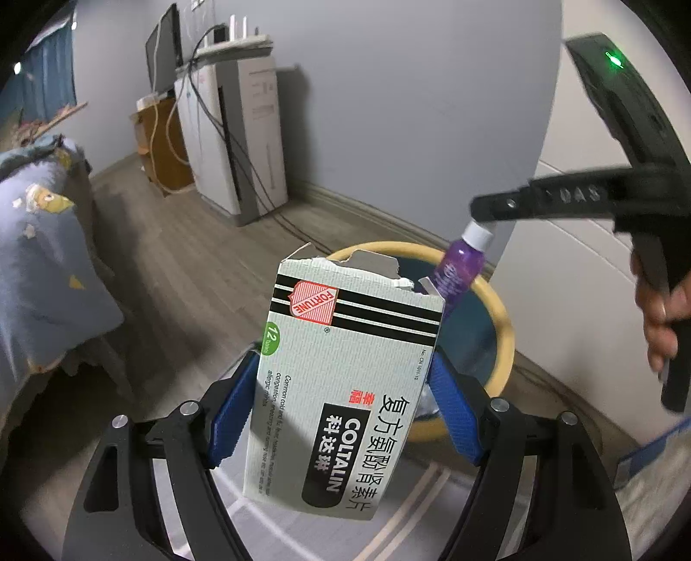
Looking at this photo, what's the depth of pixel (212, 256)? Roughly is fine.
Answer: About 763 millimetres
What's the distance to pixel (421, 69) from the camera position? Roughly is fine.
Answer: About 442 millimetres
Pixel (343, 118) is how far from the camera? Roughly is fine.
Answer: About 669 millimetres
